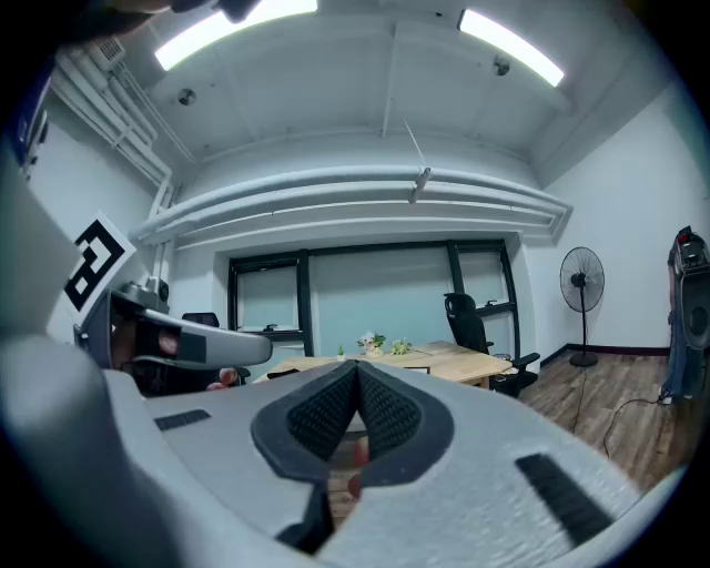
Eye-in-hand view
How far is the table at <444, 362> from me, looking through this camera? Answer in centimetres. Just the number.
87
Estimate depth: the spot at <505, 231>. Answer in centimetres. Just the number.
156
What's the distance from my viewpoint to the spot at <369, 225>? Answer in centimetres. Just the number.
152
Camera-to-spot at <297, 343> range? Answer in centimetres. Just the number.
162
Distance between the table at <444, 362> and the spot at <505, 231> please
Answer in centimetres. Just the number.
178
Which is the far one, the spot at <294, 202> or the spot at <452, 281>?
spot at <452, 281>
